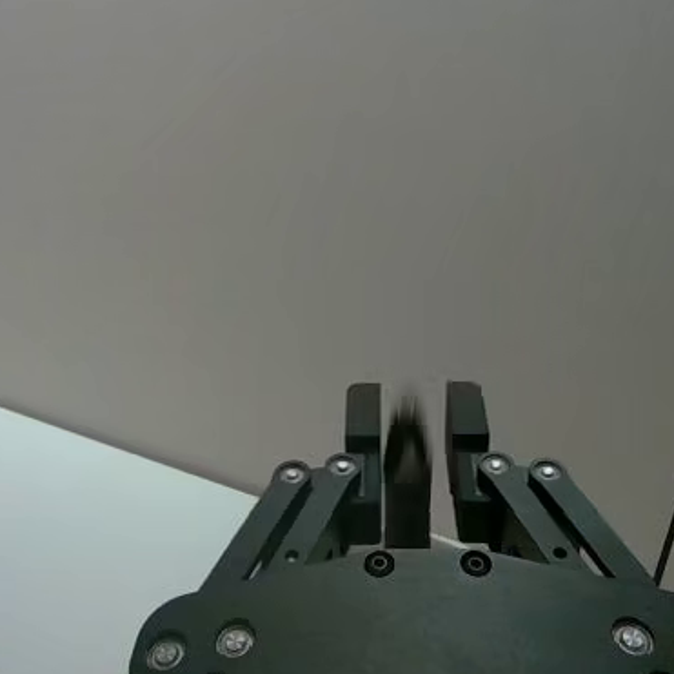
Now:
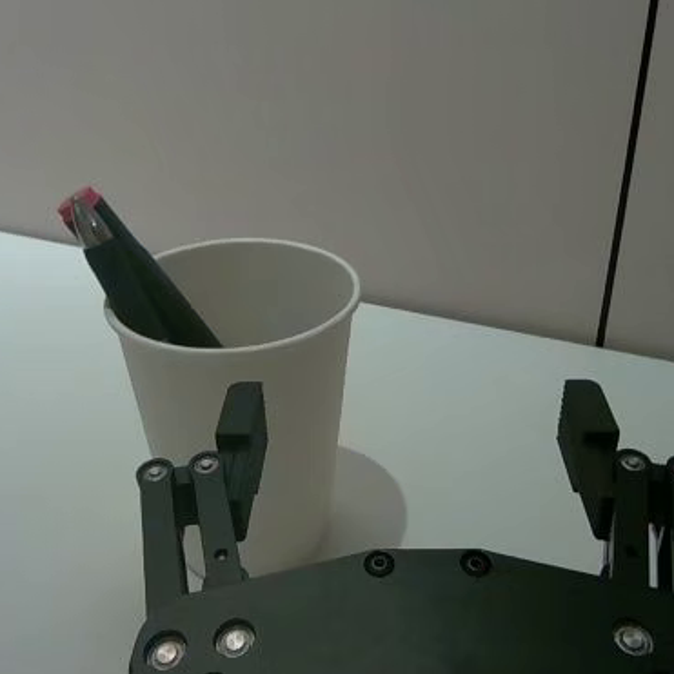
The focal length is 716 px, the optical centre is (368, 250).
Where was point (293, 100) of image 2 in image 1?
[360, 327]
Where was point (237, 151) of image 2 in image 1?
[284, 366]
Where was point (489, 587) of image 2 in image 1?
on the gripper
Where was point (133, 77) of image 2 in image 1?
[186, 271]
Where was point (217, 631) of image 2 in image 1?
on the gripper
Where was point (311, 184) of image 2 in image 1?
hidden
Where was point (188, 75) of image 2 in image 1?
[249, 281]
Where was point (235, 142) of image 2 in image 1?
[285, 356]
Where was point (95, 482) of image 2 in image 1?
out of view
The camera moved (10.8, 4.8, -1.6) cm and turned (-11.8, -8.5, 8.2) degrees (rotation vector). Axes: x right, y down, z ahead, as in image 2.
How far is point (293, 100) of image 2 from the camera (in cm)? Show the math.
In image 1: (360, 327)
Lens distortion: small
Corrected for the turn = (360, 327) rotated by (11.8, 8.5, -8.2) degrees = (467, 172)
Shift in x = 467 - 293 = 174 px
Pixels from centre = 467 - 368 = 99 px
Depth = (focal length × move right - pixels from centre × move ahead) / shift = (716 × 10.8 - 99 × (-1.6)) / 174 = (7732.8 - (-158.4)) / 174 = 7891.2 / 174 = 45.4 cm
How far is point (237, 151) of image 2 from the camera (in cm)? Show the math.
In image 1: (284, 366)
Lens distortion: small
Corrected for the turn = (284, 366) rotated by (11.8, 8.5, -8.2) degrees = (398, 221)
Shift in x = 398 - 237 = 161 px
Pixels from centre = 398 - 368 = 30 px
Depth = (focal length × move right - pixels from centre × move ahead) / shift = (716 × 10.8 - 30 × (-1.6)) / 161 = (7732.8 - (-48)) / 161 = 7780.8 / 161 = 48.3 cm
